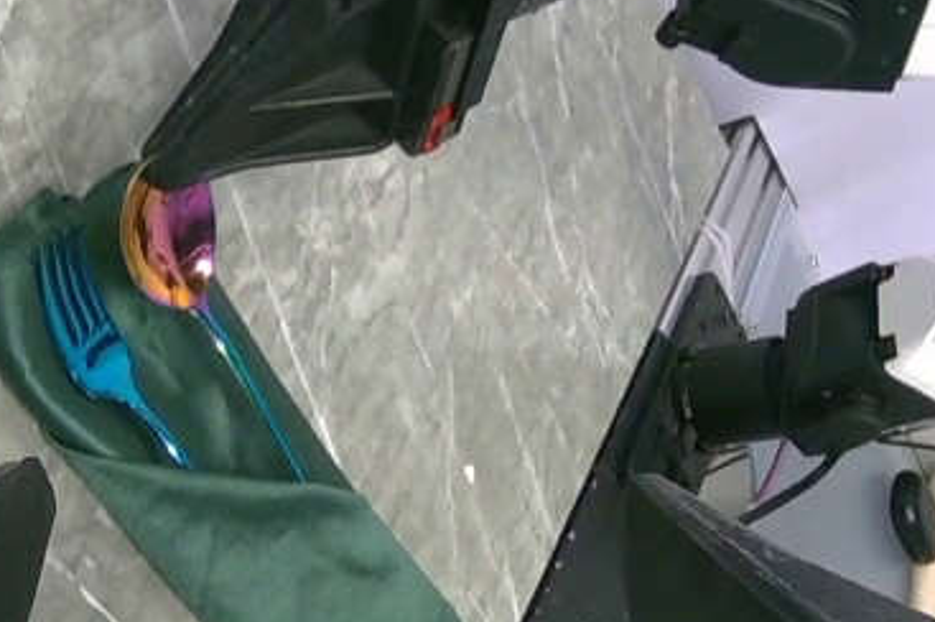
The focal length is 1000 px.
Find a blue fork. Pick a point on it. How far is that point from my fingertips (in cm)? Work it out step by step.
Where the fingertips would meet: pixel (329, 492), depth ~ 14.9 cm
Blue fork: pixel (85, 335), depth ~ 31.8 cm
Ahead = object depth - fingertip depth = 31.8 - 14.9 = 16.9 cm
Right of the fingertips ~ -8.4 cm
Down from the fingertips ~ -3.0 cm
Straight-line distance = sqrt(ahead**2 + right**2 + down**2) = sqrt(16.9**2 + (-8.4)**2 + (-3.0)**2) = 19.1 cm
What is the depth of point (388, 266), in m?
0.46
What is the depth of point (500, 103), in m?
0.55
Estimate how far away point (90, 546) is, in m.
0.33
